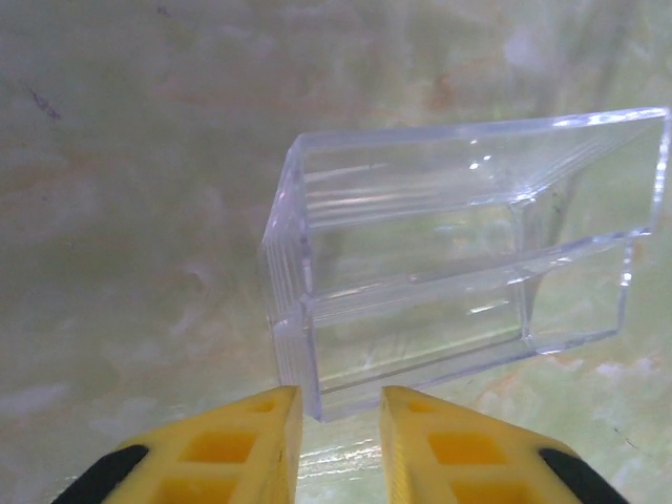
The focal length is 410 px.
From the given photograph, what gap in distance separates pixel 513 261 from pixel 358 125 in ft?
0.283

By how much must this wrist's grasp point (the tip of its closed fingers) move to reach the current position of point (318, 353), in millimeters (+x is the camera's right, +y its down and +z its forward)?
(-7, 7, 53)

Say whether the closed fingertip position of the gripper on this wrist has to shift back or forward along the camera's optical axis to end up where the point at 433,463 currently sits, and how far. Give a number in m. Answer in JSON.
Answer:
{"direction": "back", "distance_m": 0.035}

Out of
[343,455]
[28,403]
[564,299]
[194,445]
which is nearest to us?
[194,445]

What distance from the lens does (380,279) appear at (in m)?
0.154

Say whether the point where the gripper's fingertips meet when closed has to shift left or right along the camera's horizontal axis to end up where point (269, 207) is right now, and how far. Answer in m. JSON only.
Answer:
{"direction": "left", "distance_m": 0.024}

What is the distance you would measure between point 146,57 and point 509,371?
0.588ft

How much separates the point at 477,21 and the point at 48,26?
146 mm

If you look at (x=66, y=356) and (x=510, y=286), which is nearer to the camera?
(x=66, y=356)

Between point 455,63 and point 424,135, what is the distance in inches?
1.23

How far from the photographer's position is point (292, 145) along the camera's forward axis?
0.141m

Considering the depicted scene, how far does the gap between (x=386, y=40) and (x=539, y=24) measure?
70 millimetres

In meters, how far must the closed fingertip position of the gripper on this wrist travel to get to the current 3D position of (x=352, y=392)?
0.062

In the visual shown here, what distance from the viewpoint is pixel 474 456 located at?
0.233 ft

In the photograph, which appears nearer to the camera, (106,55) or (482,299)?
(106,55)

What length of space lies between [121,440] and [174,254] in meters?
0.061

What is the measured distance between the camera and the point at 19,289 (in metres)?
0.119

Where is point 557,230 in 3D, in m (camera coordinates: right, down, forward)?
(0.096, -0.009, 0.178)

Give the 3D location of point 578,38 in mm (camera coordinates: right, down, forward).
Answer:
(104, -91, 175)

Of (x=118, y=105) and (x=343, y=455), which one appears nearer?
(x=118, y=105)

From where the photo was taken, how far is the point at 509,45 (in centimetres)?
16.5

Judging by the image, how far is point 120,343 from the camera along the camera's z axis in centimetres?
12.8

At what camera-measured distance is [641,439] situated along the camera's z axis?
7.96 inches

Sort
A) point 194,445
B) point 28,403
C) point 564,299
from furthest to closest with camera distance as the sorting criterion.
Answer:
point 564,299, point 28,403, point 194,445

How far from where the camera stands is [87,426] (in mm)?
126

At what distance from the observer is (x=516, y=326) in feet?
0.572

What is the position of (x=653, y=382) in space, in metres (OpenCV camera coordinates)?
(0.158, 0.065, 0.203)
